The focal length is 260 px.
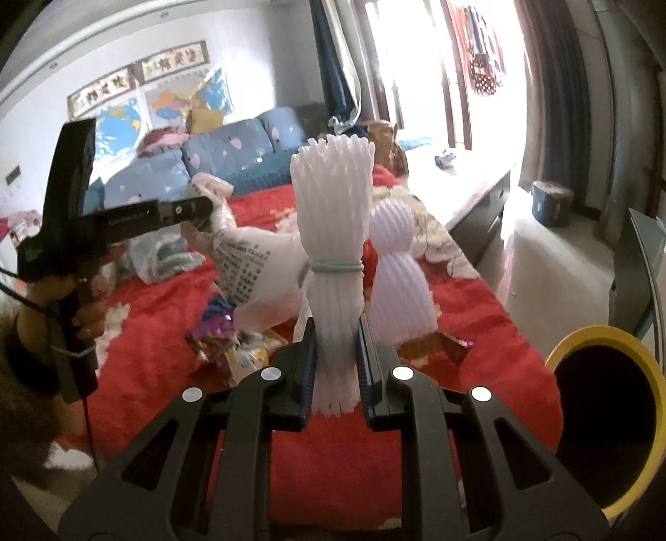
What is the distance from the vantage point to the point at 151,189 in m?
1.95

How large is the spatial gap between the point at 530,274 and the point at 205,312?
135.8 cm

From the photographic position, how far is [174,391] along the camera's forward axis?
0.21 meters

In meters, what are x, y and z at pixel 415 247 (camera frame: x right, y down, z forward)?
(0.114, -0.024, 0.343)

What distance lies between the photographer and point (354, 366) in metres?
0.11

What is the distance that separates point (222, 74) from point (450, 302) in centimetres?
339.9

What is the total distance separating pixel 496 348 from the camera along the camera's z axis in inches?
7.42

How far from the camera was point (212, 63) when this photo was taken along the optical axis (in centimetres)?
210.5

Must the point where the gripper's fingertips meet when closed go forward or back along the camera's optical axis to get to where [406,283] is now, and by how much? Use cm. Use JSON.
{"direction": "forward", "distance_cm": 7.5}

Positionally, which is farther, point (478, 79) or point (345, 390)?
point (478, 79)

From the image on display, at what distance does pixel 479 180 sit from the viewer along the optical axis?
0.96 meters

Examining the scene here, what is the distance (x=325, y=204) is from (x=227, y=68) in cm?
343.2

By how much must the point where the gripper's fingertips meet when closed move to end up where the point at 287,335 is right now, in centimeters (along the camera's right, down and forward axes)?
(-5.0, 3.8, 13.3)

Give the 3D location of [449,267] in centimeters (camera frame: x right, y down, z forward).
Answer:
(14.5, 0.3, 29.8)

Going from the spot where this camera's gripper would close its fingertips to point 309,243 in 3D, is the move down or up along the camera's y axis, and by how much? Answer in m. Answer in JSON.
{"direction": "up", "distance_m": 0.046}

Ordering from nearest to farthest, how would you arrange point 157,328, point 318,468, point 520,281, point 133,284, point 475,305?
point 318,468, point 475,305, point 157,328, point 133,284, point 520,281

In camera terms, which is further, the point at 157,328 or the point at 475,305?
the point at 157,328

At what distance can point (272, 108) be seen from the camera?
280.7cm

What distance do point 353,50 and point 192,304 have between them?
3042 mm

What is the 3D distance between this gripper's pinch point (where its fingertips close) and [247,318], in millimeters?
81

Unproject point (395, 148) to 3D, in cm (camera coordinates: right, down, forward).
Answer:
(28.3, -52.7, 105.9)

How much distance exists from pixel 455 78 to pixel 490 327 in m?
2.58

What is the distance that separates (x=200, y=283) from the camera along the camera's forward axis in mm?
383

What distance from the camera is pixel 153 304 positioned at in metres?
0.36

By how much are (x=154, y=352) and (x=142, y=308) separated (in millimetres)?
143

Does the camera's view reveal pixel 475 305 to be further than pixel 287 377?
Yes

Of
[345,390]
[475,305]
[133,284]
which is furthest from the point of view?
[133,284]
